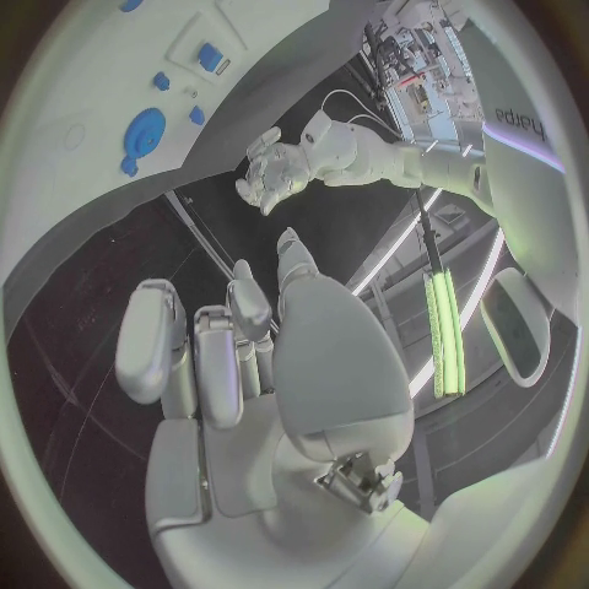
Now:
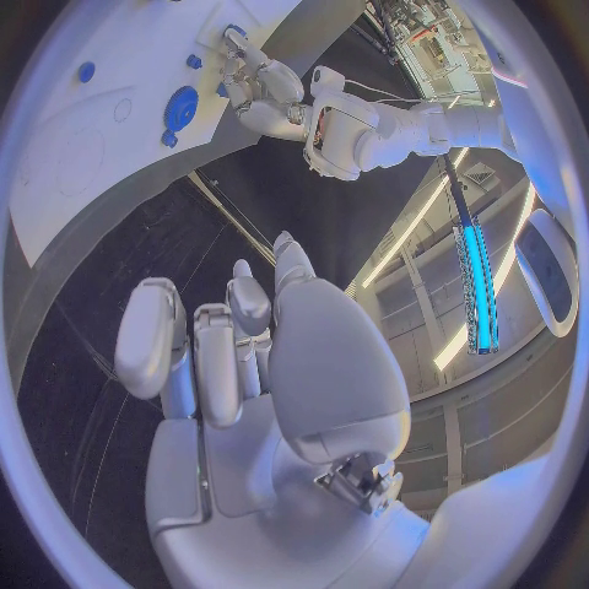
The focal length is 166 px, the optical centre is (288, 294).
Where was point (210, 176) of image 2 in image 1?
[185, 193]
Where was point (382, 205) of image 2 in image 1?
[354, 241]
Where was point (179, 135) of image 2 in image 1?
[141, 162]
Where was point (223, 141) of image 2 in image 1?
[197, 167]
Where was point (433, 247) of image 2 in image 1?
[402, 281]
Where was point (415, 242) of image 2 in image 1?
[384, 276]
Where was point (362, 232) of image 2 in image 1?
[333, 266]
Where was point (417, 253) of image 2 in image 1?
[386, 286]
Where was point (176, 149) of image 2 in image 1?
[138, 176]
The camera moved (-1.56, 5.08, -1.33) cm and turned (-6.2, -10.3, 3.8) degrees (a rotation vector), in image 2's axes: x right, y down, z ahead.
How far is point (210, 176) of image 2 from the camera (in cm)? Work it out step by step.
In image 1: (185, 193)
Lens distortion: too large to triangulate
Depth by eye ~ 91.5 cm
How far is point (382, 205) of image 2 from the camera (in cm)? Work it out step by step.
In image 1: (354, 241)
Lens distortion: too large to triangulate
Depth by eye ~ 119.2 cm
